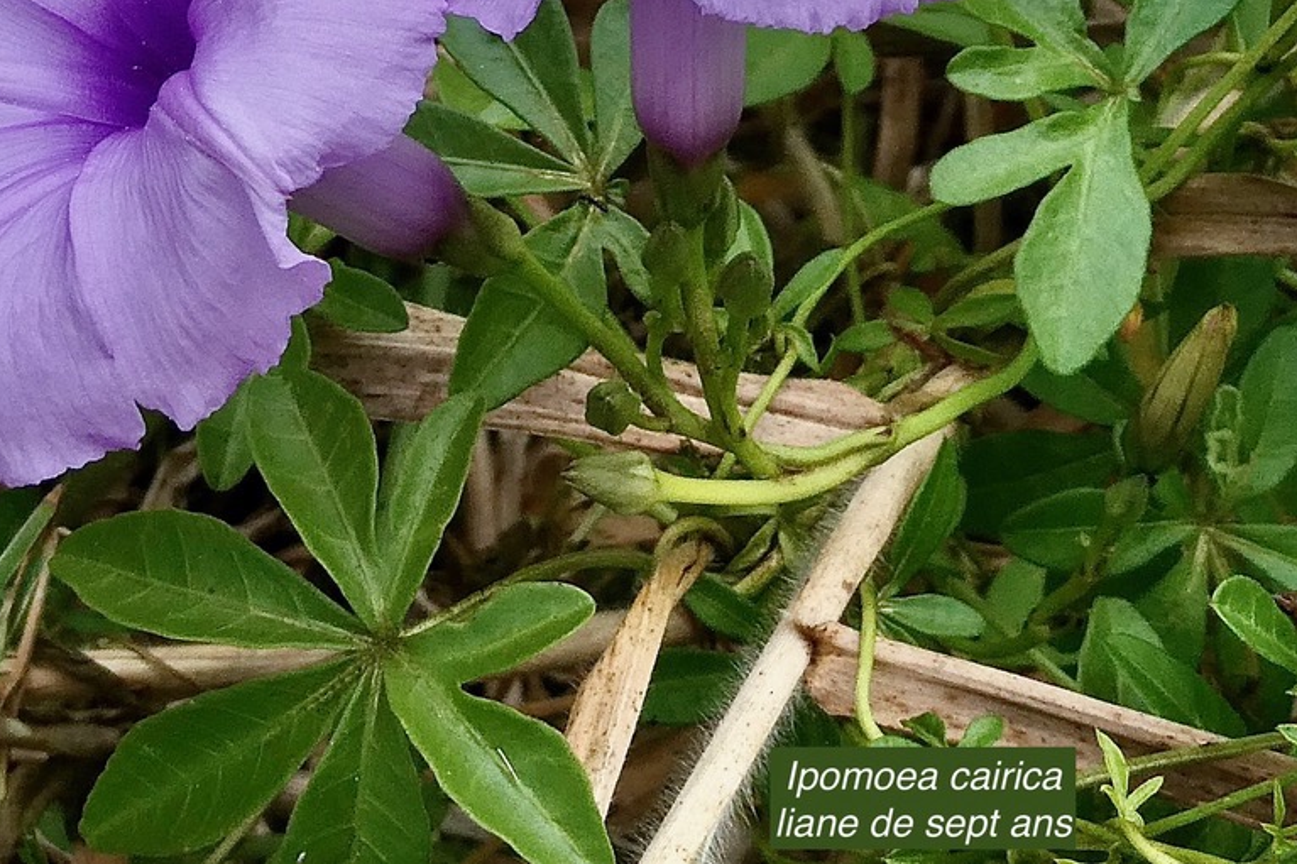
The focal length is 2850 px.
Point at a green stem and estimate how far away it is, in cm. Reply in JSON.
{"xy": [839, 453], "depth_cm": 24.4}
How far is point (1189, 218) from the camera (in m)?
0.266
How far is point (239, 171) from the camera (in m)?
0.193
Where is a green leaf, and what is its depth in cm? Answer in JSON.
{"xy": [197, 582], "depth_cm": 23.6}
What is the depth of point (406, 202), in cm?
22.5
